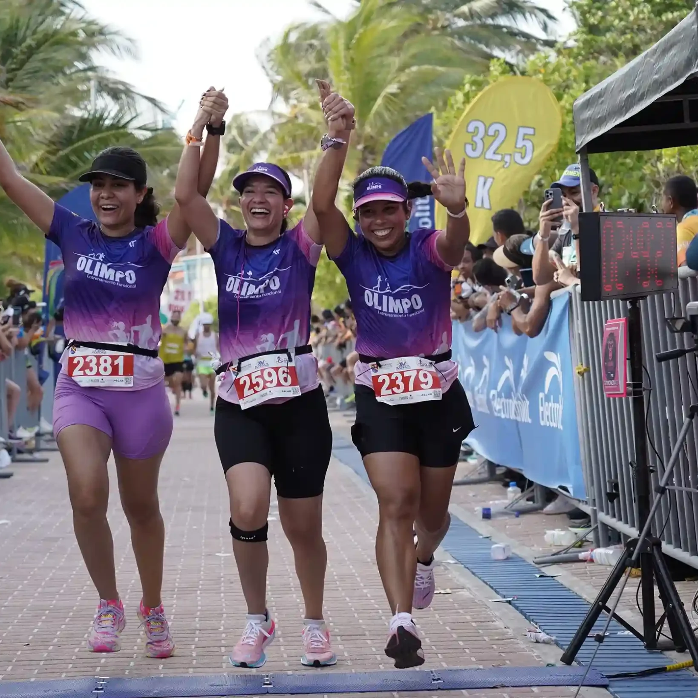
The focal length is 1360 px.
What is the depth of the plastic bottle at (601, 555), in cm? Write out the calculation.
Edge pixels: (578, 557), (624, 549)
Physical span ≈ 28.4 cm
Span in the image = sqrt((624 - 578)^2 + (557 - 549)^2) = 47 px
Distance from the camera = focal length * physical span / span in the image = 1360 * 28.4 / 47 = 821.8 cm
